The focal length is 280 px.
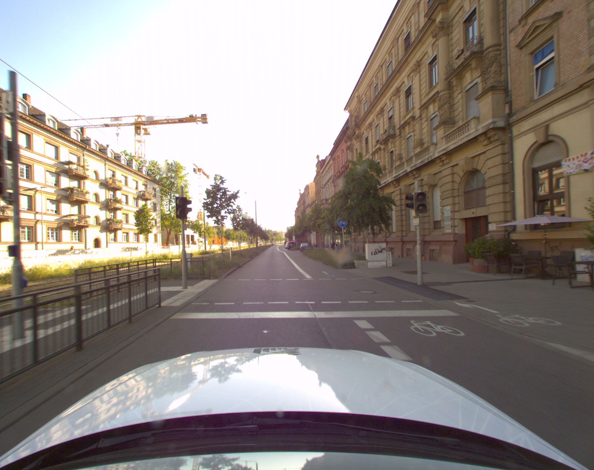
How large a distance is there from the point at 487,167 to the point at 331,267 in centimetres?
984

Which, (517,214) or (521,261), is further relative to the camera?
(517,214)

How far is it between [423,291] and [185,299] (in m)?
7.08

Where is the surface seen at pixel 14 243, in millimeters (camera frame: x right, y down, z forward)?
(-27429, 825, 24693)

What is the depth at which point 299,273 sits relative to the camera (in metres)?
14.5

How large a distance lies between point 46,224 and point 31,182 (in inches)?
178

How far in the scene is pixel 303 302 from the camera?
24.2ft

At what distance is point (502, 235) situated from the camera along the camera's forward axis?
13.2 metres

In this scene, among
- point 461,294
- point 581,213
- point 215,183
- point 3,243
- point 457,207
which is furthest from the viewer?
point 3,243

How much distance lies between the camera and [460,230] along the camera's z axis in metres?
16.6

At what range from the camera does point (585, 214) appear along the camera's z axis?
10.0 metres

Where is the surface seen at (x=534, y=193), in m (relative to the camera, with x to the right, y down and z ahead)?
(9.38, -1.62, 12.16)

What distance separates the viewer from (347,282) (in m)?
11.2

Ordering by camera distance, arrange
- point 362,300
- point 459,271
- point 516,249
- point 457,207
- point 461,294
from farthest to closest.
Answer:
point 457,207 → point 459,271 → point 516,249 → point 461,294 → point 362,300

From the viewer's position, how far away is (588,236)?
9025mm

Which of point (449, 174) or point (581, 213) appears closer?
point (581, 213)

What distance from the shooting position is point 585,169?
998 centimetres

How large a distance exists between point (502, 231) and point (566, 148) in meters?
3.89

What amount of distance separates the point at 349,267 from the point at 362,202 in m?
4.11

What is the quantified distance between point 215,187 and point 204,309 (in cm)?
1350

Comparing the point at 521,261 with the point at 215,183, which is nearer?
the point at 521,261

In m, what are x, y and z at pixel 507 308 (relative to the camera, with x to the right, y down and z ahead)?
(4.51, 1.58, 6.51)

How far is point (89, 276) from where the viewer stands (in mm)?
7452
